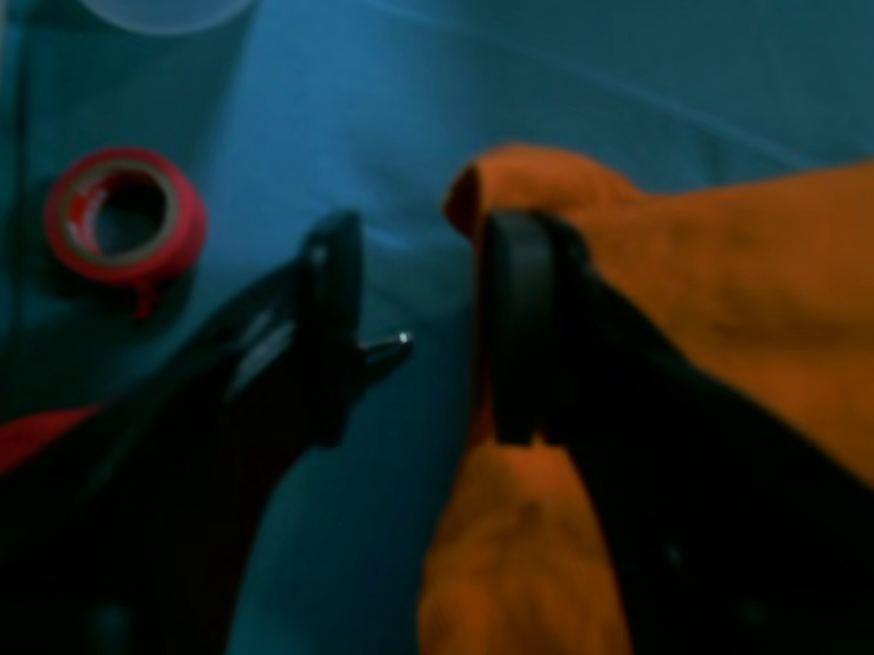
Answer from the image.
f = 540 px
**Question:** Edge to edge, how wide is the red tape roll? In millimetres, please. Just the number.
**Answer:** 53

**Question:** Compute the depth of the red tape roll in camera coordinates. In millimetres, please. Just the number.
**Answer:** 186

